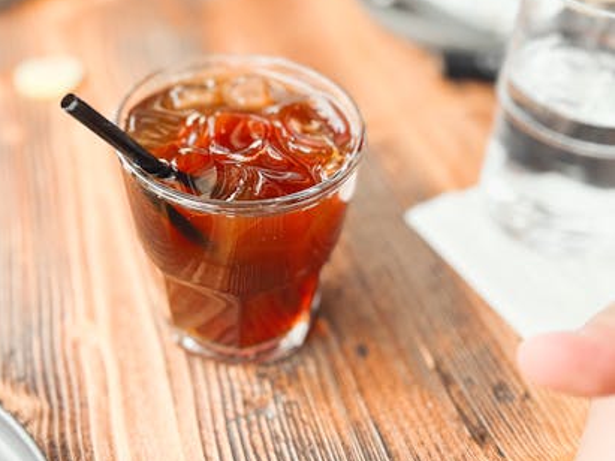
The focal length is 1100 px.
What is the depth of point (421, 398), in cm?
42.9
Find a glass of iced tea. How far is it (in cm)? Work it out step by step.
Location: (243, 196)
Opposite edges: (240, 358), (246, 59)
Apparent size = √((246 - 240)² + (358 - 59)²) = 299 px
Physical size ≈ 11.5 cm
Distance = focal length · physical size / apparent size = 1100 · 11.5 / 299 = 42.3 cm
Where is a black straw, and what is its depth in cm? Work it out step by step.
Location: (123, 141)
Opposite edges: (62, 99), (195, 192)
Apparent size = √((195 - 62)² + (192 - 99)²) = 162 px
Physical size ≈ 5.8 cm
Distance = focal length · physical size / apparent size = 1100 · 5.8 / 162 = 39.4 cm
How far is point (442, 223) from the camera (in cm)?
49.5
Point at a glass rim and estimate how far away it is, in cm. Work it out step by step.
Location: (268, 202)
Opposite edges: (118, 154), (364, 136)
Apparent size = √((364 - 118)² + (154 - 136)²) = 247 px
Physical size ≈ 8.8 cm
Distance = focal length · physical size / apparent size = 1100 · 8.8 / 247 = 39.2 cm
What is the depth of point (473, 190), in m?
0.516
